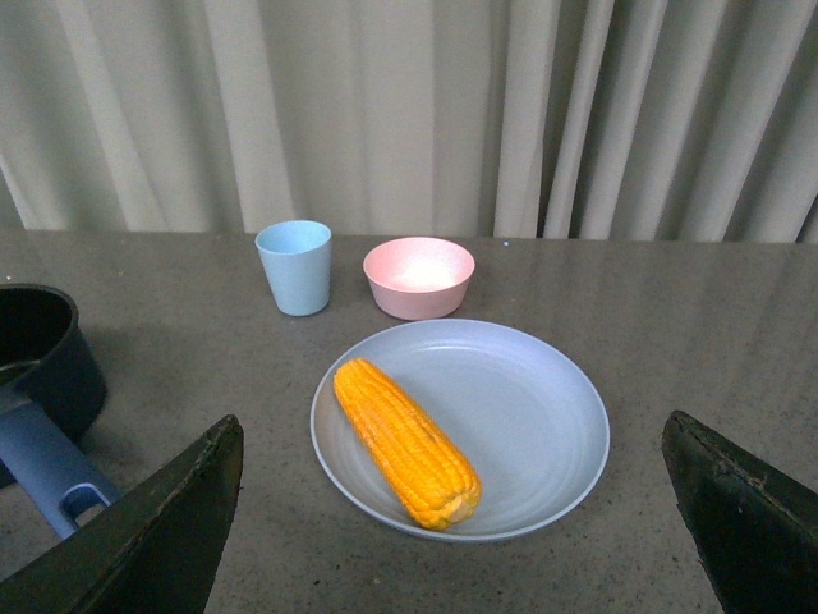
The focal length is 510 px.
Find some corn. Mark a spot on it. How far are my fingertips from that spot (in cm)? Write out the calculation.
Where the fingertips would meet: at (449, 427), depth ≈ 10.0 cm
Corn: at (436, 482), depth ≈ 31.3 cm
Forward = object depth - fingertip depth = 31.3 - 10.0 = 21.3 cm
Right of the fingertips ≈ 0.9 cm
Down from the fingertips ≈ 8.2 cm
Total distance = √(forward² + right² + down²) = √(21.3² + 0.9² + 8.2²) = 22.8 cm
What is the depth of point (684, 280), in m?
0.608
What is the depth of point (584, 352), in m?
0.494
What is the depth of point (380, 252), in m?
0.574
